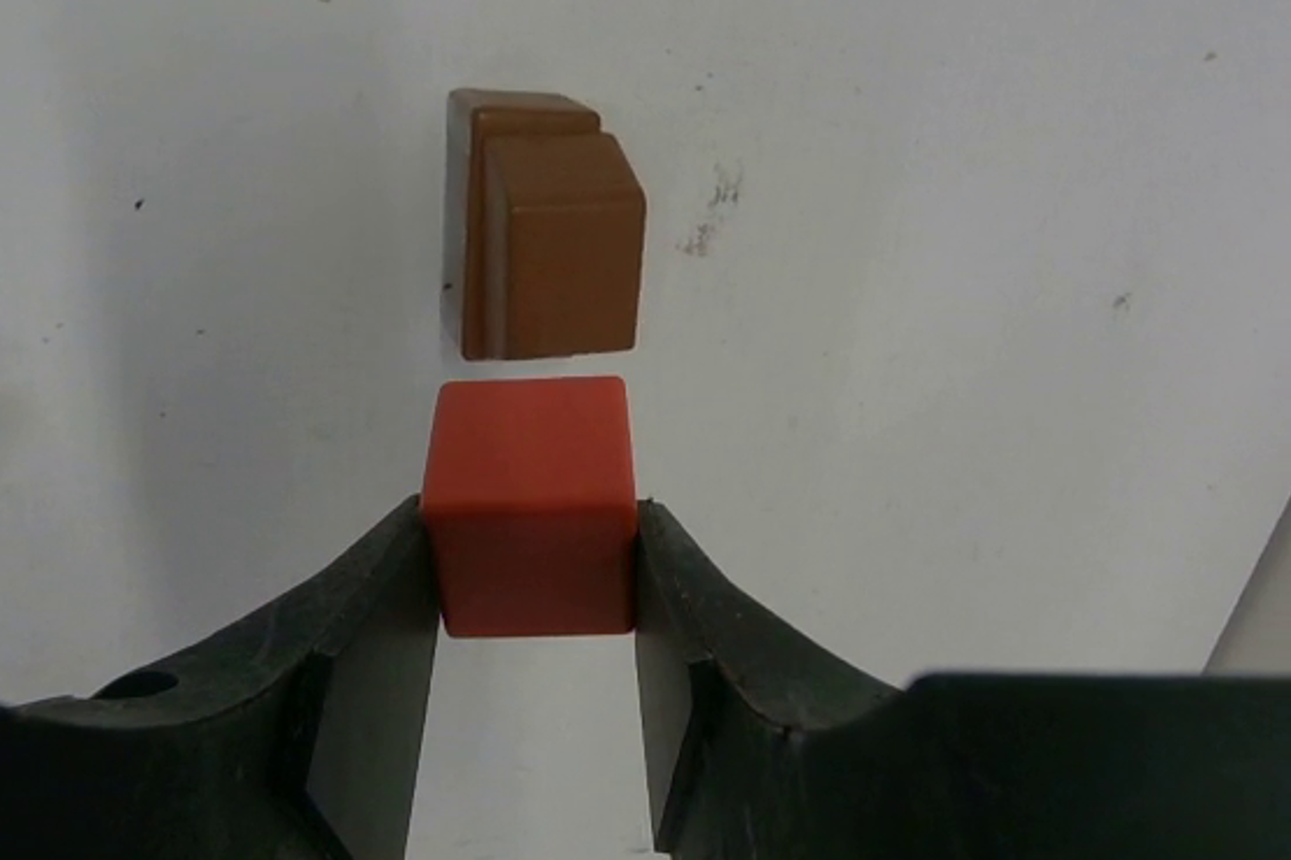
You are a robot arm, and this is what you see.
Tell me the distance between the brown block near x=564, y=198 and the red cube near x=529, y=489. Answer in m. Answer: 0.078 meters
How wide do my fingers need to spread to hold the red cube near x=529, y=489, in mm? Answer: It measures about 29 millimeters.
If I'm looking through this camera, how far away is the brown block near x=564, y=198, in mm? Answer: 184 millimeters.
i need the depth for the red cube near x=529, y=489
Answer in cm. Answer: It's about 12.7 centimeters away.
